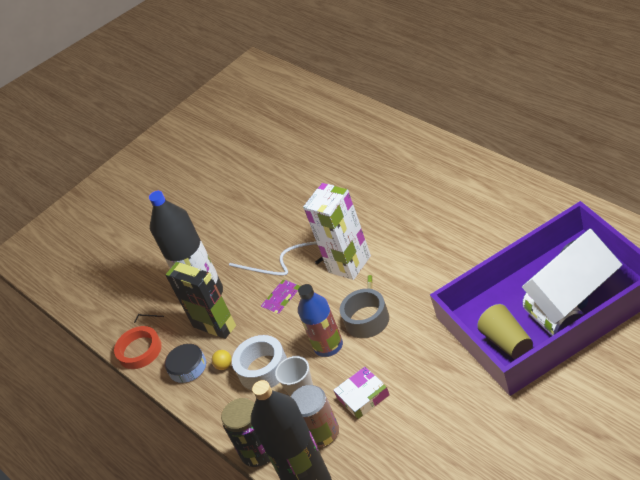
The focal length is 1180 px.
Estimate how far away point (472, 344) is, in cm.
229.0
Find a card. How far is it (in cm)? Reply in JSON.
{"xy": [280, 296], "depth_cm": 259.4}
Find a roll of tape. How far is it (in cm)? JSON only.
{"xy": [254, 352], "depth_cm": 247.3}
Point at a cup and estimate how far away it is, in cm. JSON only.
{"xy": [293, 374], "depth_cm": 237.8}
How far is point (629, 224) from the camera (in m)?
2.468
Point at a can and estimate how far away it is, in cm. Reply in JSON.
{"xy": [317, 414], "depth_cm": 221.3}
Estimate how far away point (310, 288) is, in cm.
233.7
